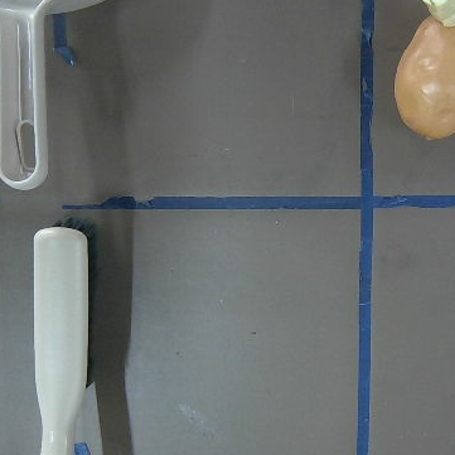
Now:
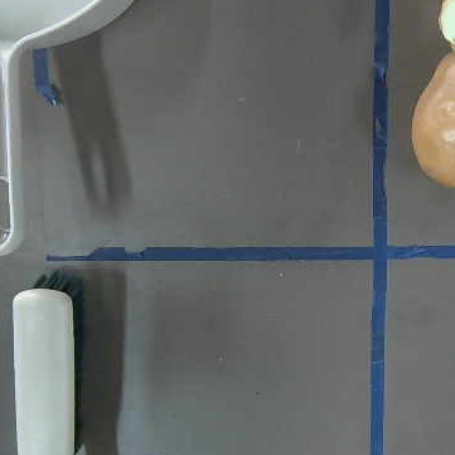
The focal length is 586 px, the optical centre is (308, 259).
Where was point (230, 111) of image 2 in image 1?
[231, 72]
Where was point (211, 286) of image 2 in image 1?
[212, 233]
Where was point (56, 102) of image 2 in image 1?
[73, 63]
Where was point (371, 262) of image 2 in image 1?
[358, 211]
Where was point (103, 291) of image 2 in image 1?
[114, 237]
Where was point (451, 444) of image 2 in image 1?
[432, 380]
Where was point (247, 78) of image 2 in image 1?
[247, 42]
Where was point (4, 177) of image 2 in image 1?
[30, 120]
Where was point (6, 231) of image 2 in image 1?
[31, 169]
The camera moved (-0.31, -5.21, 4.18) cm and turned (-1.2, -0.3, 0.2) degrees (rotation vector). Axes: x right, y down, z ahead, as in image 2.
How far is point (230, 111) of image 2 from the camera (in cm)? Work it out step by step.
Same point in image 1: (231, 72)
Lens distortion: small
With the camera's turn undone = (231, 72) rotated by (1.2, 0.3, -0.2) degrees = (233, 59)
Parallax in y = 59 - 111 = -52 px
Pixels from centre = 59 - 259 = -200 px
Depth = (focal length * move down - pixels from centre * move ahead) / parallax = (586 * (-5.21) - (-200) * 4.18) / (-52) = (-3053.06 - (-836)) / (-52) = -2217.06 / (-52) = 42.6 cm
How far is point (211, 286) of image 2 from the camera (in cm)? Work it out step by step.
Same point in image 1: (212, 233)
Lens distortion: small
With the camera's turn undone = (212, 233) rotated by (1.2, 0.3, -0.2) degrees = (215, 221)
Parallax in y = 221 - 286 = -65 px
Pixels from centre = 221 - 259 = -38 px
Depth = (focal length * move down - pixels from centre * move ahead) / parallax = (586 * (-5.21) - (-38) * 4.18) / (-65) = (-3053.06 - (-158.84)) / (-65) = -2894.22 / (-65) = 44.5 cm
